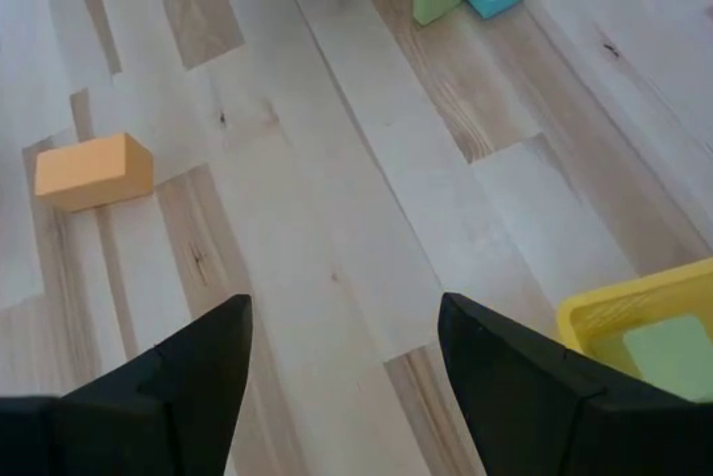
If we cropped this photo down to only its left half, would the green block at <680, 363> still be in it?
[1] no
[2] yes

[1] no

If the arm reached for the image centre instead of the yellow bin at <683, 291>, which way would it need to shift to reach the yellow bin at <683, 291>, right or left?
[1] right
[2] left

[1] right

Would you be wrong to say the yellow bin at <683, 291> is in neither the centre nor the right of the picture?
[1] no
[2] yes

[2] yes

